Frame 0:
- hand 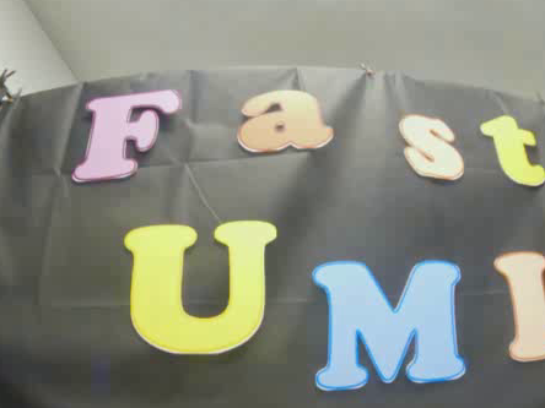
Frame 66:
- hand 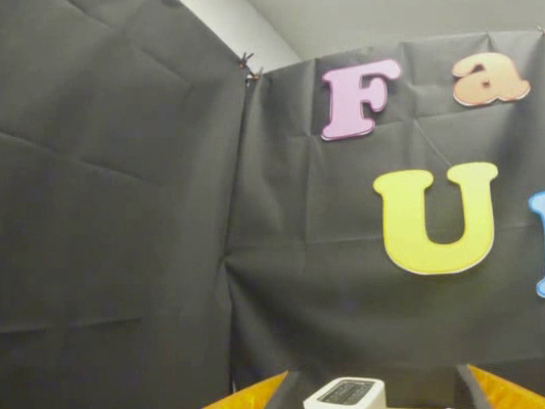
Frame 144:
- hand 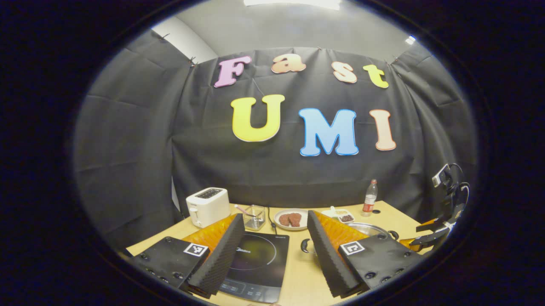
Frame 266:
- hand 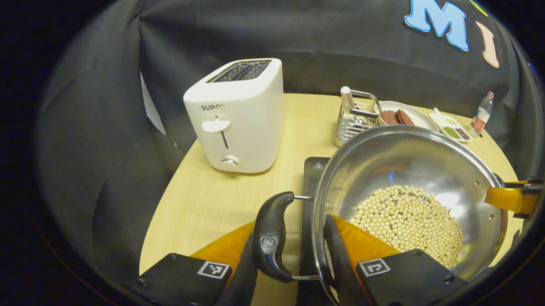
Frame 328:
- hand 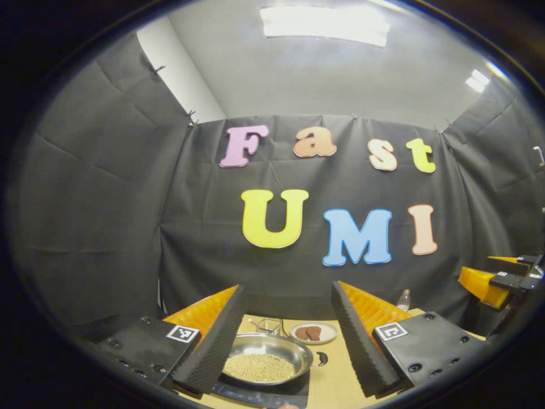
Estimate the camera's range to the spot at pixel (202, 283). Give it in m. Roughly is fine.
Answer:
Approximately 0.79 m
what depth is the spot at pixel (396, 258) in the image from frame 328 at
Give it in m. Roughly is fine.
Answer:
Approximately 0.60 m
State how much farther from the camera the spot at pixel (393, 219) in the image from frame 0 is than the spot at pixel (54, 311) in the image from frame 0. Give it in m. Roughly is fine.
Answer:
Approximately 0.17 m
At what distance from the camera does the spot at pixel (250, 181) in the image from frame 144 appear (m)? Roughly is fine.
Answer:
Approximately 0.84 m
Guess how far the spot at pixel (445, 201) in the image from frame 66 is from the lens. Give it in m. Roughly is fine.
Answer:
Approximately 0.81 m
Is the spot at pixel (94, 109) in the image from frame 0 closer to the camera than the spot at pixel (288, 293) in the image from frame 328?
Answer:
No
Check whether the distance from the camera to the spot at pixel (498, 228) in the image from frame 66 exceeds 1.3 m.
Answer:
No
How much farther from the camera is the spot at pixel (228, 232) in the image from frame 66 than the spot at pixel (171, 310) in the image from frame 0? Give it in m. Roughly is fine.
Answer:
0.33 m
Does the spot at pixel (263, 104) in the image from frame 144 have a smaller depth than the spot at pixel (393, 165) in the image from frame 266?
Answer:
No
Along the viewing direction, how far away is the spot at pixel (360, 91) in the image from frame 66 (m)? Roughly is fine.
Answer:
Approximately 1.07 m
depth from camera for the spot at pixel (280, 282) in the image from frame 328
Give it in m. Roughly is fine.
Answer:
Approximately 0.73 m
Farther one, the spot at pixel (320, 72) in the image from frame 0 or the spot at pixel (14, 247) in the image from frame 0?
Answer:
The spot at pixel (320, 72) in the image from frame 0
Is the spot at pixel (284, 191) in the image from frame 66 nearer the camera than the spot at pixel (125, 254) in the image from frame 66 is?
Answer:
No
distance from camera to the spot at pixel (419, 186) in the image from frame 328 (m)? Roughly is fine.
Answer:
Approximately 0.65 m
